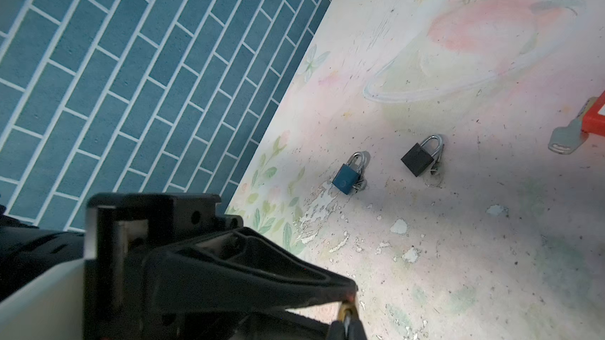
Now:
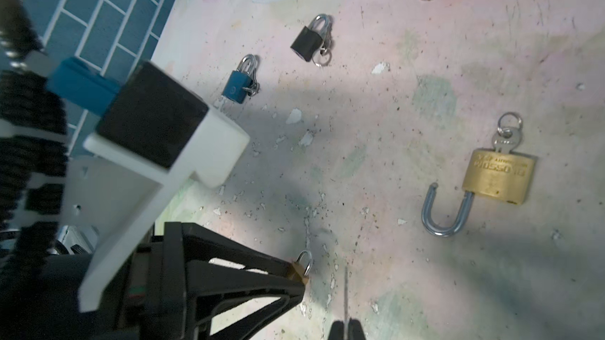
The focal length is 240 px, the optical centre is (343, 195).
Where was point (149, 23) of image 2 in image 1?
[271, 91]
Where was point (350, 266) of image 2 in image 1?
out of view
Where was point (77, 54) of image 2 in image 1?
[223, 119]
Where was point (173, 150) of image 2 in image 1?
moved
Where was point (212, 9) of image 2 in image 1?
[326, 93]
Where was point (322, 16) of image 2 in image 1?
[435, 137]
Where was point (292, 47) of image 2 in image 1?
[402, 159]
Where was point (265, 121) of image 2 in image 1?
[369, 219]
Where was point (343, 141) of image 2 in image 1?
[450, 273]
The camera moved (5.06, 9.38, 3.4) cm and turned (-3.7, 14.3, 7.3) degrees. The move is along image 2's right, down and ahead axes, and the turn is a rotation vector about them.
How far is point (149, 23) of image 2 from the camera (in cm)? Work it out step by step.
Match in image 1: (271, 91)
Lens distortion: small, but non-square pixels can throw off triangulation
Estimated depth ≈ 55.6 cm
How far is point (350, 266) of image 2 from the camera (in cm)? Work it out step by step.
Match in image 1: out of view, so can't triangulate
Estimated depth ≈ 19.5 cm
